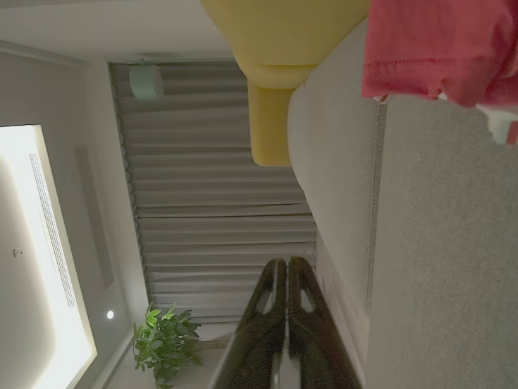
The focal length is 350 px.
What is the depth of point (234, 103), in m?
3.52
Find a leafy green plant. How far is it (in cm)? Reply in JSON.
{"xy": [165, 336], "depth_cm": 338.5}
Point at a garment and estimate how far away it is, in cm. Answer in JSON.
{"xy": [491, 27], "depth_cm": 11.3}
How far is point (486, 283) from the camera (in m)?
0.19
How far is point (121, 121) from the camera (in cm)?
355.2
